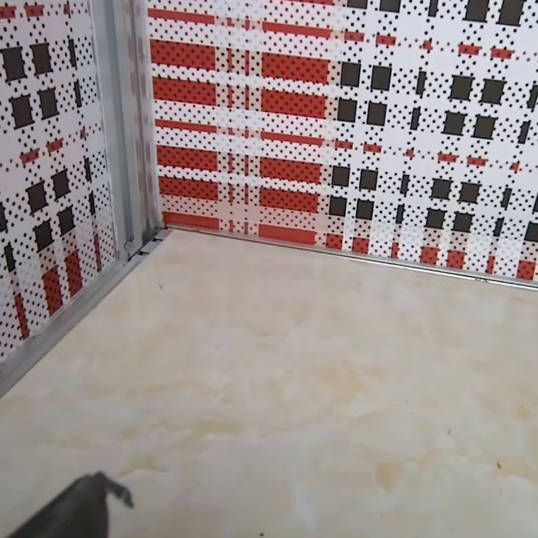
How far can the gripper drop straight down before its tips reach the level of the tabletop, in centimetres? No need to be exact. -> 15 cm.
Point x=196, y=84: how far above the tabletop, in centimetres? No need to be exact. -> 16 cm.
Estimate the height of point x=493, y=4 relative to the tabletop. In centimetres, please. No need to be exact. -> 25 cm.
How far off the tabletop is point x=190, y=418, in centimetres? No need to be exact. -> 0 cm.
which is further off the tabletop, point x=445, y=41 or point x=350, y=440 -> Point x=445, y=41.
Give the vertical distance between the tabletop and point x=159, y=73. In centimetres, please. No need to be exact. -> 16 cm.
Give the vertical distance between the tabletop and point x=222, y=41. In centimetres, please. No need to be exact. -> 20 cm.
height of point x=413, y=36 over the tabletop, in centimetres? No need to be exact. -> 22 cm.
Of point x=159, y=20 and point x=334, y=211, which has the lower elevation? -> Point x=334, y=211.
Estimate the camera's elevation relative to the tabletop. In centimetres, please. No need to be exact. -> 23 cm.
